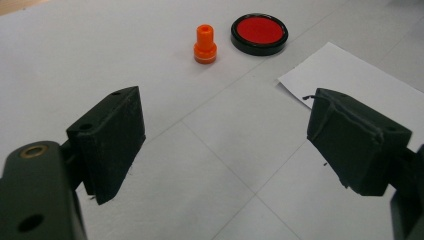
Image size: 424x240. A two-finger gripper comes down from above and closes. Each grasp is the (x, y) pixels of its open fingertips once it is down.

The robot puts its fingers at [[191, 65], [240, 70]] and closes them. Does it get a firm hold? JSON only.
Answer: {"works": false, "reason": "misses"}

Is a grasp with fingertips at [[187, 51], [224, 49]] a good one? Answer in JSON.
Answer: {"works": true}

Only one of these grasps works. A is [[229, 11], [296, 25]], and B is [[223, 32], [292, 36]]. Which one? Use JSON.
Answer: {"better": "B", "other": "slips"}

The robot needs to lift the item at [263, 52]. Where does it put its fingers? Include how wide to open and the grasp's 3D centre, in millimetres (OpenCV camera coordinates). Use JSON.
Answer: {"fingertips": [[222, 29], [295, 43]], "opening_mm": 90, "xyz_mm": [57, -102, 265]}

